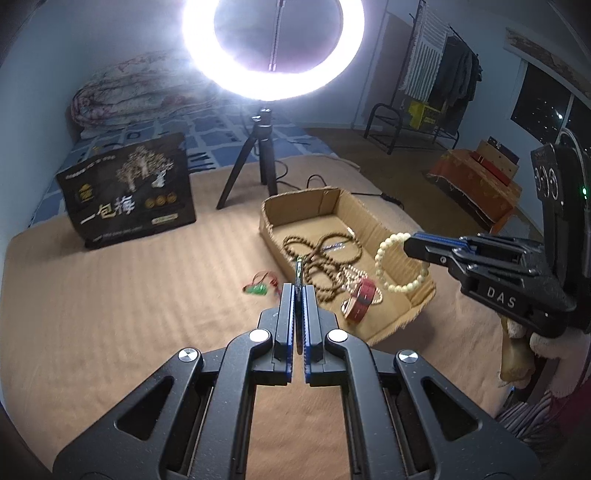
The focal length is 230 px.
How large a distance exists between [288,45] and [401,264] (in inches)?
15.07

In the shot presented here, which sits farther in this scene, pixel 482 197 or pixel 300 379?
pixel 482 197

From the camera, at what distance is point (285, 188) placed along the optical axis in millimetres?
505

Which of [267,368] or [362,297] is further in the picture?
[362,297]

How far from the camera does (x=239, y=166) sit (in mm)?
386

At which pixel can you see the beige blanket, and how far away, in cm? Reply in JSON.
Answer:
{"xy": [129, 295], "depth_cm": 25.8}

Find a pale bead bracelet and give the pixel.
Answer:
(400, 262)

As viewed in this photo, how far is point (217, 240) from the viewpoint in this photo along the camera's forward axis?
36.5cm

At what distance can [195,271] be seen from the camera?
31.3 centimetres

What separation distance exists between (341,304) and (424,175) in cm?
172.5

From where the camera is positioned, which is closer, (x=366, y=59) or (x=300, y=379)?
(x=300, y=379)

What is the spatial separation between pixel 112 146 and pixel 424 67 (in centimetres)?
227.1

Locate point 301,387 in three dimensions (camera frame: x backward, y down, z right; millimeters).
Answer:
(-224, 182, 7)

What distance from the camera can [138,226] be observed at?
1.069 feet

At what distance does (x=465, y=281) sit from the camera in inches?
4.30

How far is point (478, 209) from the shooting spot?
4.190 ft

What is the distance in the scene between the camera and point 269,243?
1.153 ft

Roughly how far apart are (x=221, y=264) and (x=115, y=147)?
68.3cm

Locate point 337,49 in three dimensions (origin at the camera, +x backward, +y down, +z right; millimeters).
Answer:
(-261, -282, 63)
